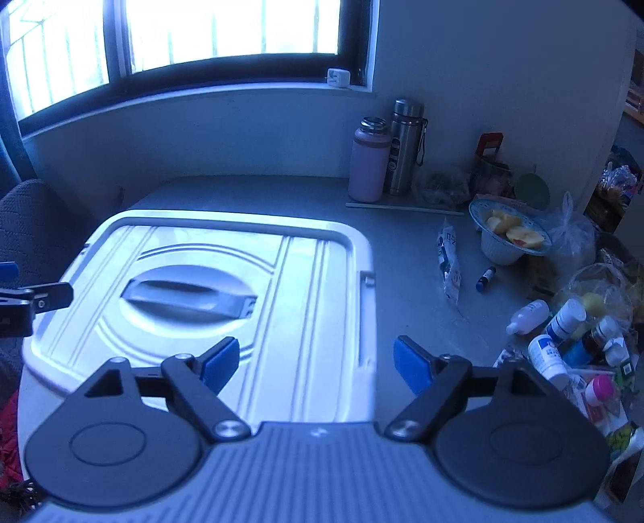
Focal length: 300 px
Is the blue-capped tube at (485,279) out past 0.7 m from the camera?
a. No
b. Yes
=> a.
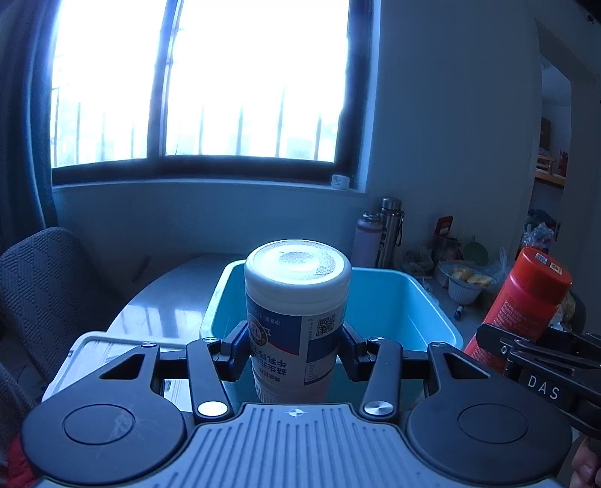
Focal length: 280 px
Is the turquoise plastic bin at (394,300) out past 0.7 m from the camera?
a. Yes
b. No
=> b.
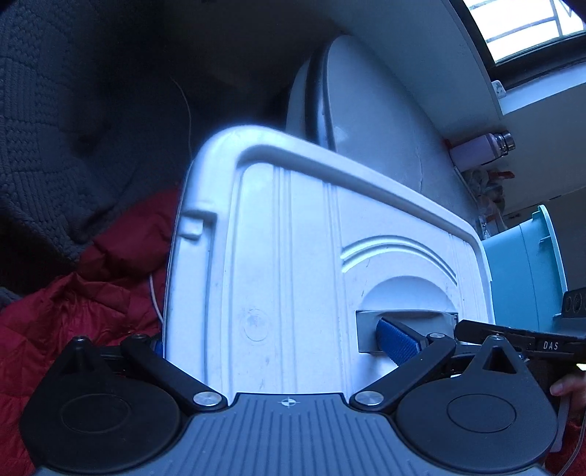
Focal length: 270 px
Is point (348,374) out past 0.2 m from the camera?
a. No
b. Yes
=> a.
